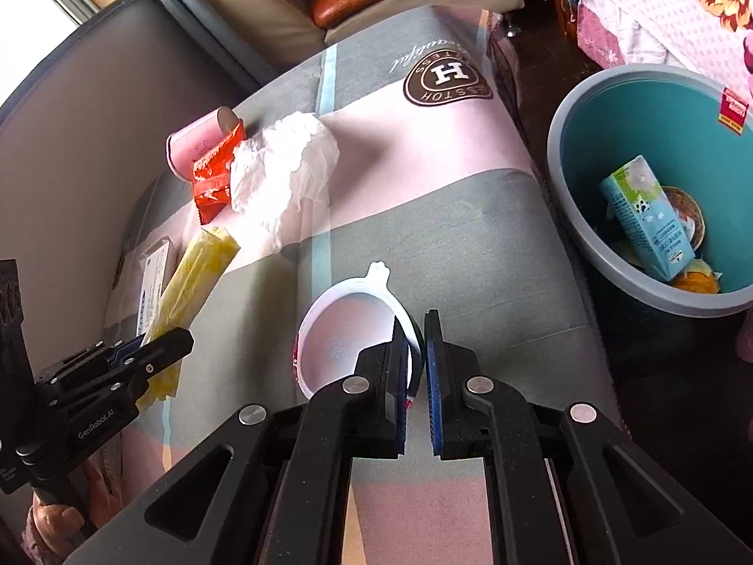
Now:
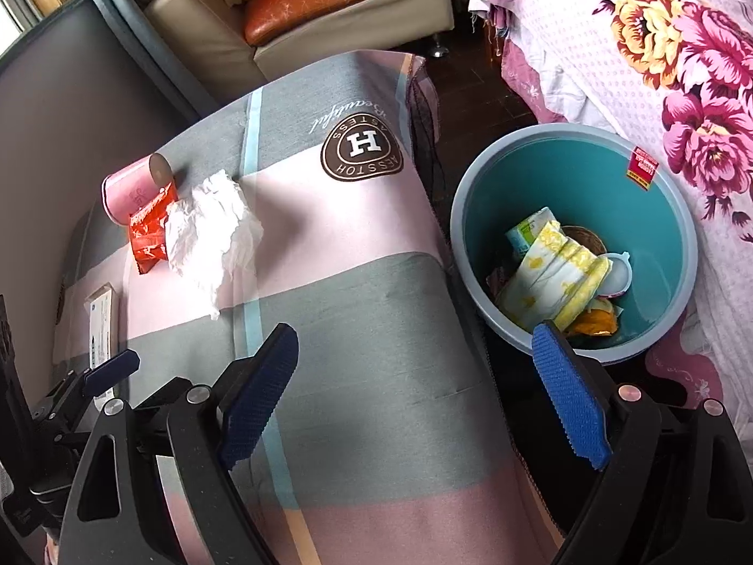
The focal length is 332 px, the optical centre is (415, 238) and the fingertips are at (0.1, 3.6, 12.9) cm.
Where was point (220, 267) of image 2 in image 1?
[287, 188]
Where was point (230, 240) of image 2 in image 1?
[300, 158]
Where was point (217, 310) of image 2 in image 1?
[281, 246]
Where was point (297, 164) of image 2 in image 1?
[378, 99]
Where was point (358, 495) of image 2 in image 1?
[426, 467]
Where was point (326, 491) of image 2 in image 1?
[387, 463]
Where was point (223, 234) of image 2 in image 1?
[295, 153]
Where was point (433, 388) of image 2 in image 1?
[540, 323]
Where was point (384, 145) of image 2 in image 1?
[471, 75]
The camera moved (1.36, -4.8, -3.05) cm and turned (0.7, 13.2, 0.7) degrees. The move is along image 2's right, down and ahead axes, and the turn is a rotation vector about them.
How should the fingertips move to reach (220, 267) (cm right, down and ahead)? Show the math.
Same point in image 1: (287, 188)
Lens distortion: too large to triangulate
Depth ≈ 20.5 cm
Right of the camera ≈ -13.8 cm
Down from the camera ≈ 2.0 cm
From the fingertips = (right, down, depth) - fingertips = (-13.8, 2.0, 20.5) - (0.1, 3.6, 12.9) = (-13.9, -1.6, 7.6) cm
Between the fingers? no
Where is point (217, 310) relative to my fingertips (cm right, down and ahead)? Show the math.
Same point in image 1: (281, 246)
Lens distortion: too large to triangulate
Depth ≈ 21.3 cm
Right of the camera ≈ -14.8 cm
Down from the camera ≈ 5.4 cm
From the fingertips = (right, down, depth) - fingertips = (-14.8, 5.4, 21.3) - (0.1, 3.6, 12.9) = (-14.9, 1.8, 8.4) cm
Between the fingers? no
